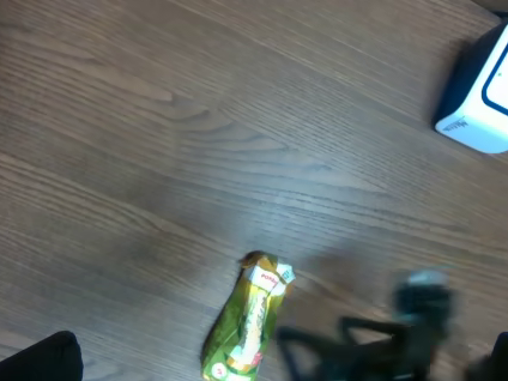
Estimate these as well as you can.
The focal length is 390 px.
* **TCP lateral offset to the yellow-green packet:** 3.4 cm left
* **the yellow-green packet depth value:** 37.7 cm
